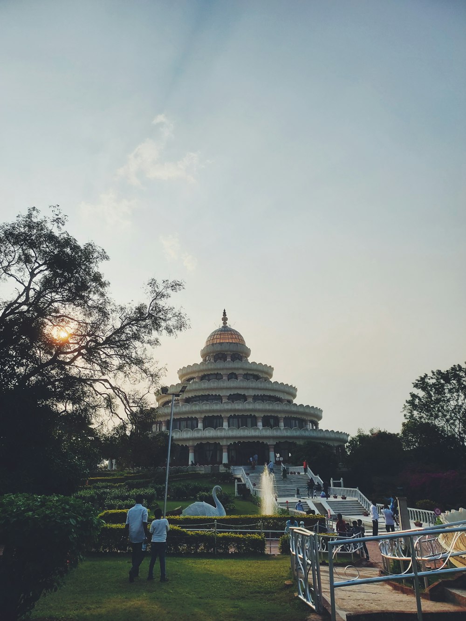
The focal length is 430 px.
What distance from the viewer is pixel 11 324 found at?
1612cm

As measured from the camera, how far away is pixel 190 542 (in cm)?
1468

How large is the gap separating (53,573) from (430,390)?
43216mm

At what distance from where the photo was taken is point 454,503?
92.5 ft

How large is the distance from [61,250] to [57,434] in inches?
301

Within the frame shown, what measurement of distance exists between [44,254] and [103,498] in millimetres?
16639

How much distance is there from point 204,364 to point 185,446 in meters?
11.5

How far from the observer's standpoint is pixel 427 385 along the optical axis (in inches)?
1711

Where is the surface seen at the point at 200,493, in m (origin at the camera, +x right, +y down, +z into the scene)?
(-2.20, 12.41, 28.97)

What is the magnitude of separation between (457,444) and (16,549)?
139 ft

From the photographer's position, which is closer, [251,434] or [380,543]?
[380,543]

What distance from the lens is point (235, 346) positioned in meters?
59.4

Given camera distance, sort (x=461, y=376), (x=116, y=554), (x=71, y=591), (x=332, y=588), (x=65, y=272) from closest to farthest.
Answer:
(x=332, y=588), (x=71, y=591), (x=116, y=554), (x=65, y=272), (x=461, y=376)

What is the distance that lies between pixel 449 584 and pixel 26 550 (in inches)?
282

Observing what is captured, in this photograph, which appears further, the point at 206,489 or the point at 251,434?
the point at 251,434

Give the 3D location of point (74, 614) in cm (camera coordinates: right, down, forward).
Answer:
(-274, 525, 737)

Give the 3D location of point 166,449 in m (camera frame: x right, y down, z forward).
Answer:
(-6.34, 13.22, 40.44)

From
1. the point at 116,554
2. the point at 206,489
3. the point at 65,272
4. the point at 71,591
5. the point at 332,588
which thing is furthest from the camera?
the point at 206,489

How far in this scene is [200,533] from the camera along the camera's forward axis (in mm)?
14820

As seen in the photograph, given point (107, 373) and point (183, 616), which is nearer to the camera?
point (183, 616)

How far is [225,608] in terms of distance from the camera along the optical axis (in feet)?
25.3

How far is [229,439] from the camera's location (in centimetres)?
4578

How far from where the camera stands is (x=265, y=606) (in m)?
7.77
